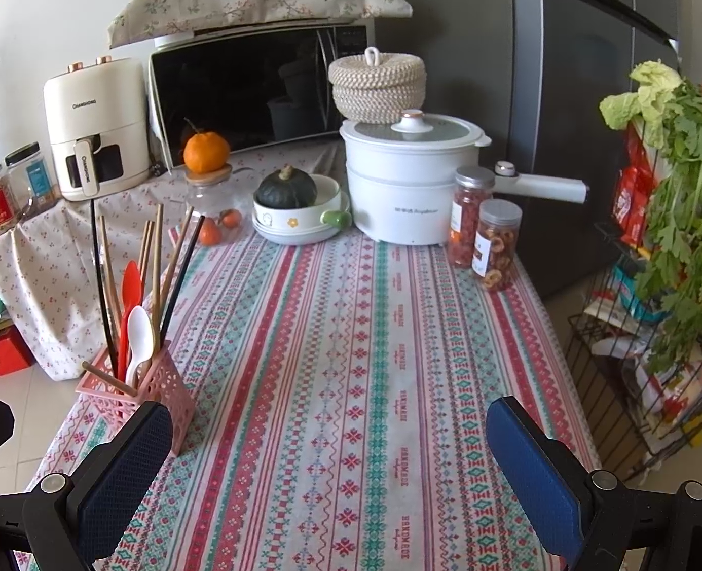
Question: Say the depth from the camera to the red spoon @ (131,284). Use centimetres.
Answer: That's 28.5 cm.

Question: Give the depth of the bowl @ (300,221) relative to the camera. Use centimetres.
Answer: About 59.5 cm.

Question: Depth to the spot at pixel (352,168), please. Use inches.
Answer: Around 23.5 in.

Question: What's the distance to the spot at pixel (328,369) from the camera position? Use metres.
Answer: About 0.423 m.

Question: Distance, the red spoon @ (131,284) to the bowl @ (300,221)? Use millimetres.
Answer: roughly 345 mm

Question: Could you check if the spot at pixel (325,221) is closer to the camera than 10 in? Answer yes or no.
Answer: no

